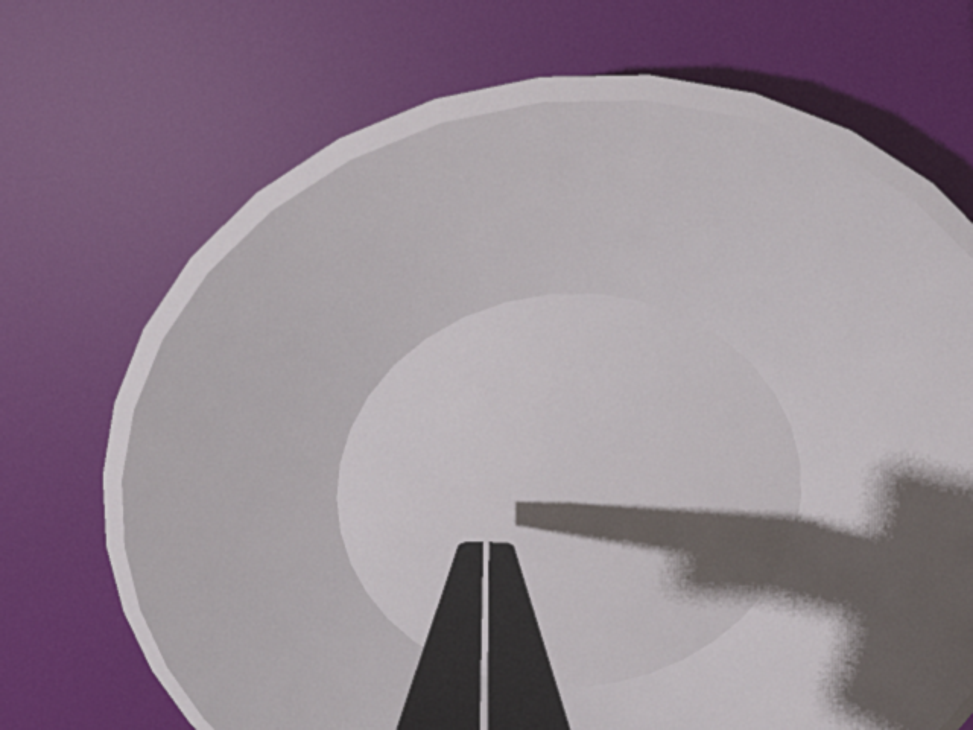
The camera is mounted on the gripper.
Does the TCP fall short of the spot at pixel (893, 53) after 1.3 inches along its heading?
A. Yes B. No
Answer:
B.
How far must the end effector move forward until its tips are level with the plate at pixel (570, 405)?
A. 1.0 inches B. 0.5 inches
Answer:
B.
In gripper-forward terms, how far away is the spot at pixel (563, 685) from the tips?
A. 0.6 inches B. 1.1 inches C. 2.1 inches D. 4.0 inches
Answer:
A.
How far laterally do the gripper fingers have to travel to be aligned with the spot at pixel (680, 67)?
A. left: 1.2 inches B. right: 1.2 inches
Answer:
B.
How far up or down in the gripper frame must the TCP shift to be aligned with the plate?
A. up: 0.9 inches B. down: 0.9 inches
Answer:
A.
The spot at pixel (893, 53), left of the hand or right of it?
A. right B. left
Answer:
A.
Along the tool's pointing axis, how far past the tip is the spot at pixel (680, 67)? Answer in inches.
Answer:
0.6 inches
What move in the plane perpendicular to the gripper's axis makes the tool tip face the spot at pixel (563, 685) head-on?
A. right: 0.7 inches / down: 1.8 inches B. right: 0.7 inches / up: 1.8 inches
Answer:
A.
